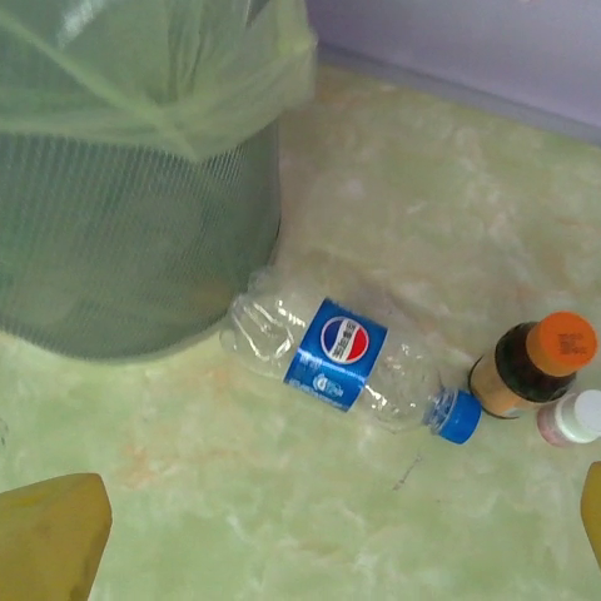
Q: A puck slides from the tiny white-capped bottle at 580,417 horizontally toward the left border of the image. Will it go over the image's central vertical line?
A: yes
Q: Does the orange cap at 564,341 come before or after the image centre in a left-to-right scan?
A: after
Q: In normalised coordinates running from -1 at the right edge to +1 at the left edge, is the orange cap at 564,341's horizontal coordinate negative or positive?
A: negative
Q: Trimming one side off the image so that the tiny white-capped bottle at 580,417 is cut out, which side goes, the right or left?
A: right
